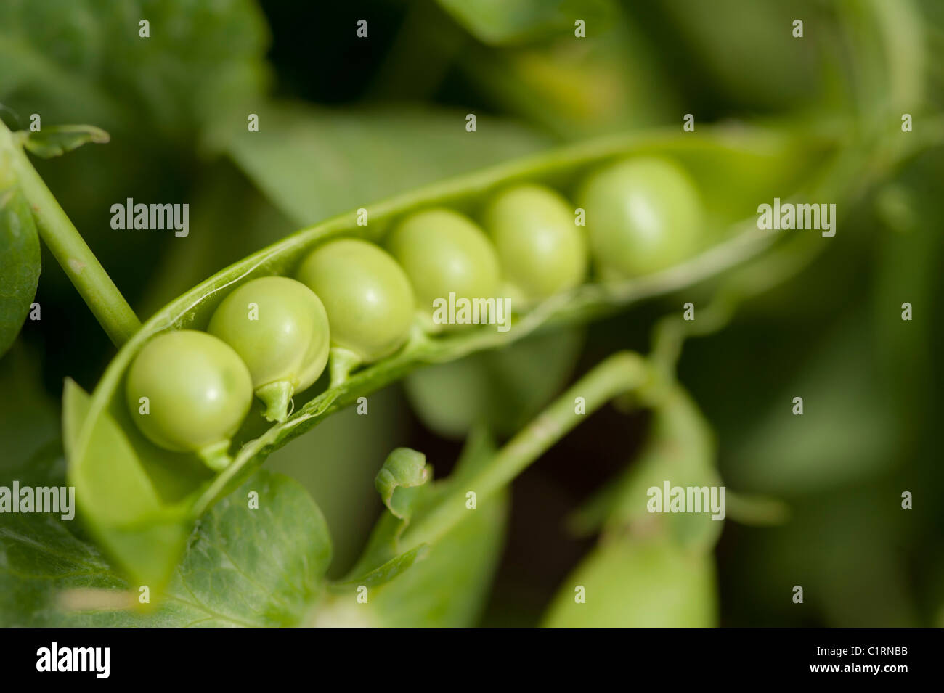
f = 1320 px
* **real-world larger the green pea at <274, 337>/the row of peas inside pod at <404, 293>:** row of peas inside pod
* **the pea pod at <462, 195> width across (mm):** 14
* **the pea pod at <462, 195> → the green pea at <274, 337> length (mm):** 25
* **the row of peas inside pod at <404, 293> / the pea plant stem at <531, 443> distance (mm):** 17
